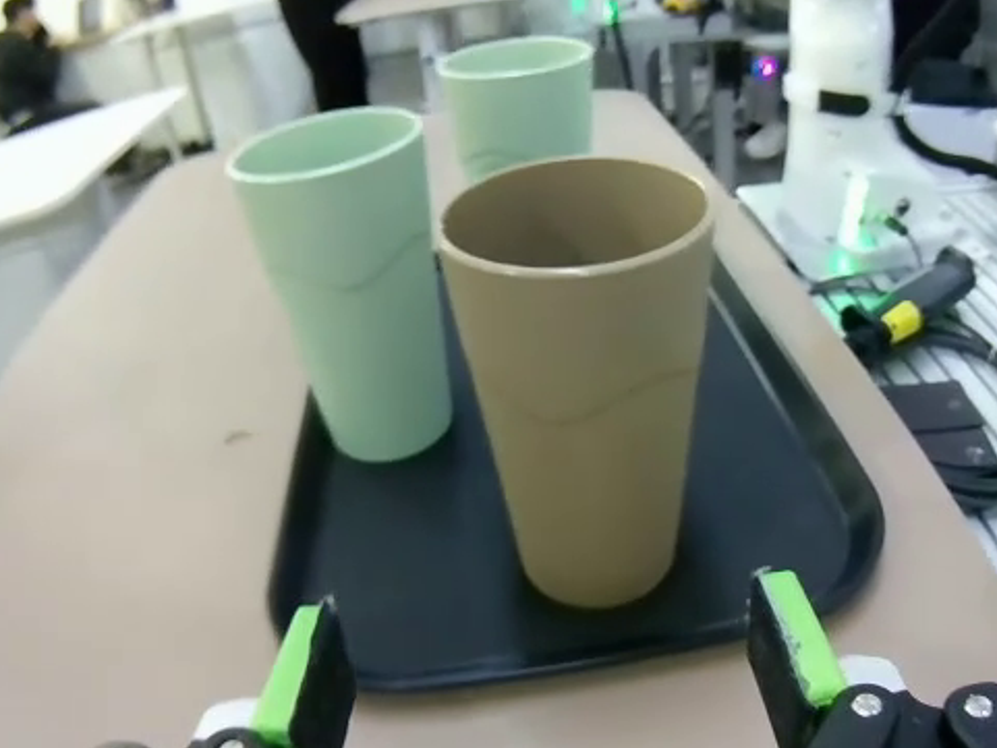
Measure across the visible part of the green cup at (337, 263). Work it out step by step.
Actual size ≈ 17.4 cm
Endpoints: (320, 115), (361, 461)
Size in pixels = √((361 - 320)² + (461 - 115)²) = 348 px
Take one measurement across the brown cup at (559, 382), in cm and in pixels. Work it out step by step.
Actual size ≈ 7.1 cm
Endpoints: (473, 382), (697, 382)
Size in pixels = 697 - 473 = 224 px
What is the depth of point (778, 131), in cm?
274.0
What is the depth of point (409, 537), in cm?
33.4
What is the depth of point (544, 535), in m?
0.269
